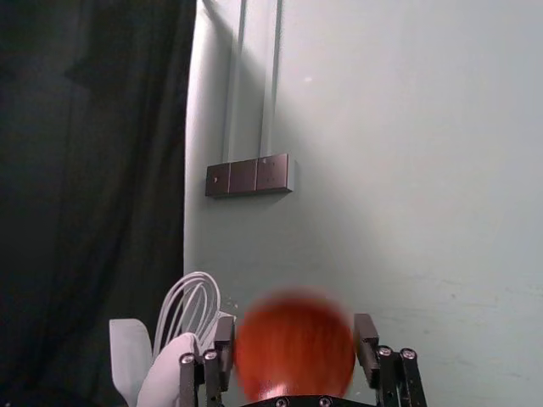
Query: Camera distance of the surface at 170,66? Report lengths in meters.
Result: I'd say 1.016 meters.
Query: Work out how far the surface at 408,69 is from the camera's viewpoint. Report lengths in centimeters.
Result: Roughly 72.4 centimeters from the viewpoint.
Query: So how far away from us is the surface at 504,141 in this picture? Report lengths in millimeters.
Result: Looks like 606 millimeters.
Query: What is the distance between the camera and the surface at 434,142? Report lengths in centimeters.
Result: Approximately 67.0 centimeters.
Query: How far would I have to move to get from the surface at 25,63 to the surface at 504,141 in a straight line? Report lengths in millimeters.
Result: It's about 996 millimeters.
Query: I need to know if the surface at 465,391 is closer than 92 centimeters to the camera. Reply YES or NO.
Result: YES
